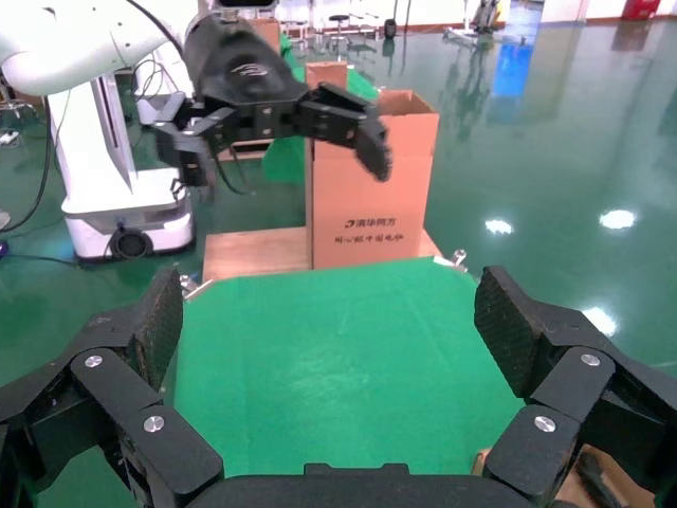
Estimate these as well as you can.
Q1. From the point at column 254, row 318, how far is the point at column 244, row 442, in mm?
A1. 266 mm

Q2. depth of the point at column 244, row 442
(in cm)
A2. 62.2 cm

